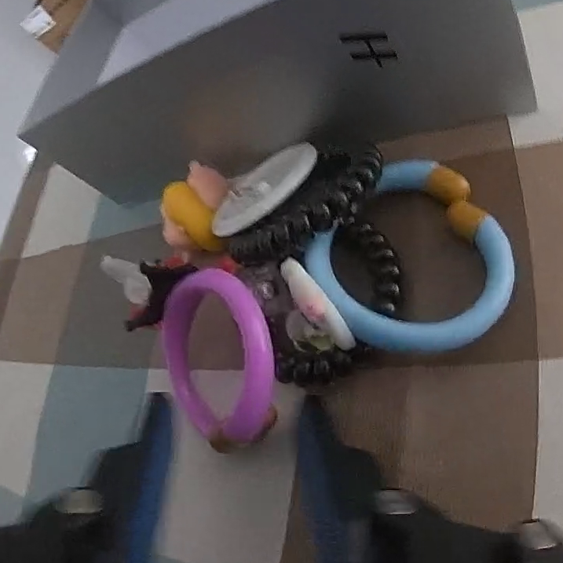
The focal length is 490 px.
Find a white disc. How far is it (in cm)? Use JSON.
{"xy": [268, 185], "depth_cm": 14.0}
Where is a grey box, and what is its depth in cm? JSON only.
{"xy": [351, 8], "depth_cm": 10.4}
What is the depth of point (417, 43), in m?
0.110
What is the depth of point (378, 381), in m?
0.121
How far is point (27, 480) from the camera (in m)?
0.188
